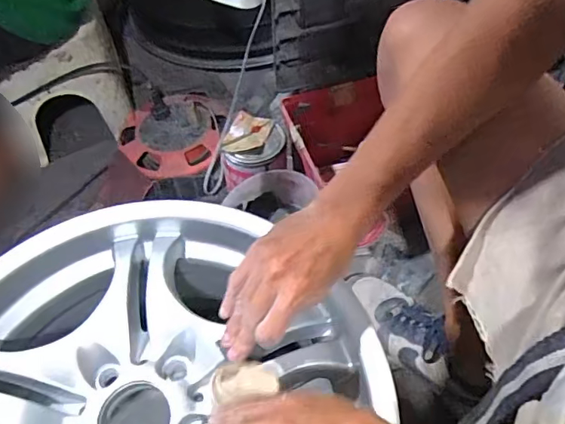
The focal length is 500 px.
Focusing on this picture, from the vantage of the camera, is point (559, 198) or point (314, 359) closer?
point (559, 198)

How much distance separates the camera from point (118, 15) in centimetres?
105.1

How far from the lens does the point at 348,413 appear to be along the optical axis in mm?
348

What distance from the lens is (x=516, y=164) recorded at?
46.3cm

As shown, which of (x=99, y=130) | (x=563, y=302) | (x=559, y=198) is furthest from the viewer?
(x=99, y=130)

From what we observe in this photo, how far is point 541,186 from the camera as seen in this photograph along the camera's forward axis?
43.2 centimetres

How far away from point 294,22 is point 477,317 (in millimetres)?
474

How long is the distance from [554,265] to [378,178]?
15.6cm

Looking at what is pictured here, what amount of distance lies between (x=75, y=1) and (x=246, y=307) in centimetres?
54.0

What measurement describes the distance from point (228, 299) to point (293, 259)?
8.1 centimetres

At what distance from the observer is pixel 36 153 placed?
2.902 feet

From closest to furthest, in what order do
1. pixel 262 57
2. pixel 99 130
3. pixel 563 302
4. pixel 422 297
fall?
pixel 563 302 < pixel 422 297 < pixel 99 130 < pixel 262 57

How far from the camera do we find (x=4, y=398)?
455 millimetres

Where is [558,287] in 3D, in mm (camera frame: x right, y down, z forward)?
(212, 58, 401)

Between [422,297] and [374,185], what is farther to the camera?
[422,297]

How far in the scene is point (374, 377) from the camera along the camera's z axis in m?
0.456

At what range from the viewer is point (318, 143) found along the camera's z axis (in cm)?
87.0

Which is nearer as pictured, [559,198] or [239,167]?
[559,198]

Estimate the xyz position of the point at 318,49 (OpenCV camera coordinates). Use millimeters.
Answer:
(55, -250, 782)

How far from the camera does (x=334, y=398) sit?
1.212 ft

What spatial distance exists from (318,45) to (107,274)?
460 millimetres

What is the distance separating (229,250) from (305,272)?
17.3 centimetres

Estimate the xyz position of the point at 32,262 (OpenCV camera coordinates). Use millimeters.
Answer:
(-275, 56, 540)
